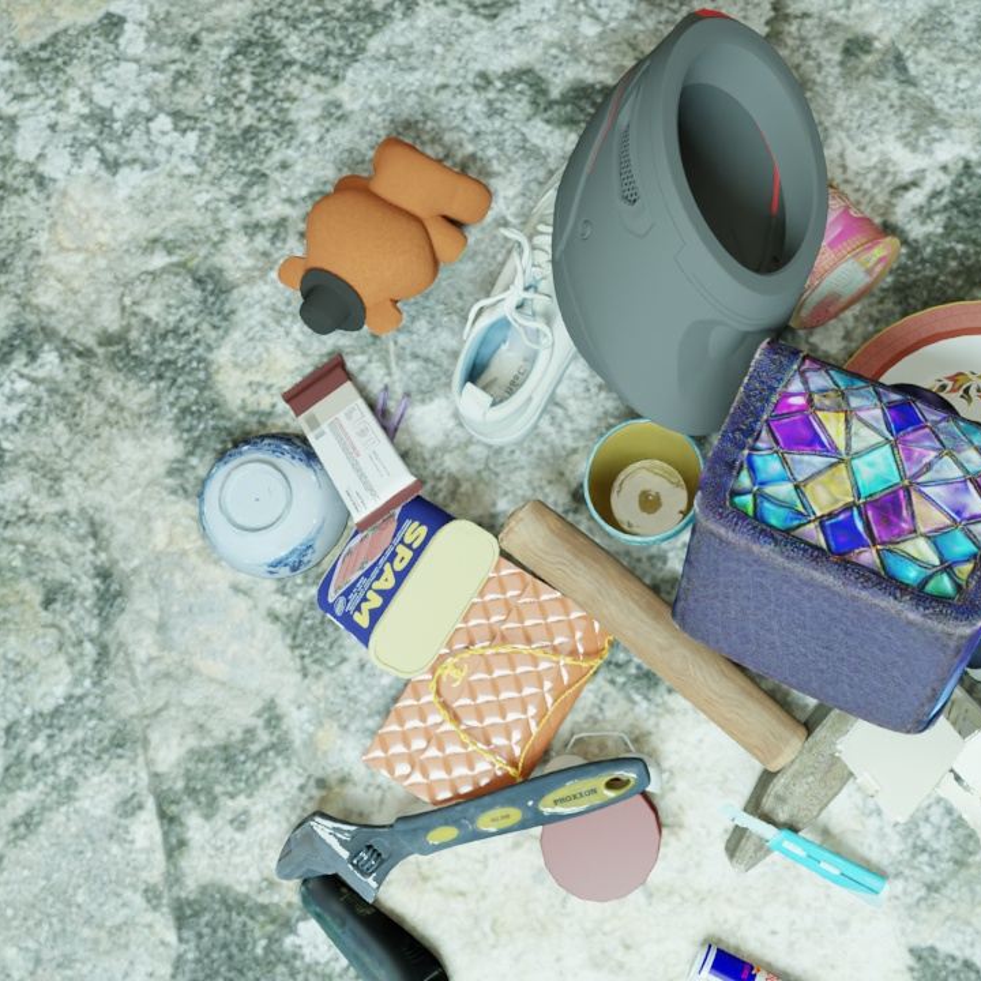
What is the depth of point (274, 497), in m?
0.904
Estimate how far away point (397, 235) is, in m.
0.879
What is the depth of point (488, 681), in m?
0.865
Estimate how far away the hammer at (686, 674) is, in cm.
86.9
